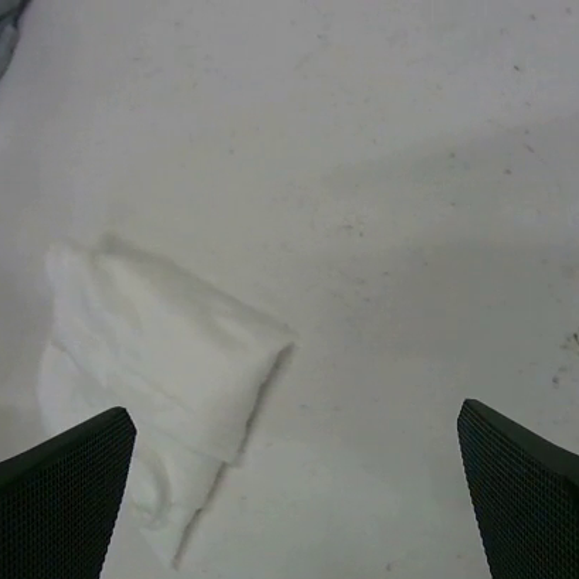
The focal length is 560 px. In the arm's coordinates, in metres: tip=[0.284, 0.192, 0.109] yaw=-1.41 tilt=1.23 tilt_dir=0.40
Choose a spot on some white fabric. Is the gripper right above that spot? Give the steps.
White fabric: at (147, 340)
Going straight down, the gripper lands at: (432, 445)
Error right in the image ≈ -0.131 m
Error up in the image ≈ 0.059 m
Image right, in the arm's axes = (cos(yaw), sin(yaw)) = (cos(-1.41), sin(-1.41)) = (0.160, -0.987)
Image up, in the arm's axes = (-sin(yaw), cos(yaw)) = (0.987, 0.160)
Move = error right * image right + error up * image up = -0.131 * (0.160, -0.987) + 0.059 * (0.987, 0.160) = (0.037, 0.139) m
Target = tip + move = (0.284, 0.192) + (0.037, 0.139) = (0.321, 0.331) m
Distance to move = sqrt(0.037^2 + 0.139^2) = 0.144 m
Lined up (within 0.02 m)? 0.144 >= 0.02, so no
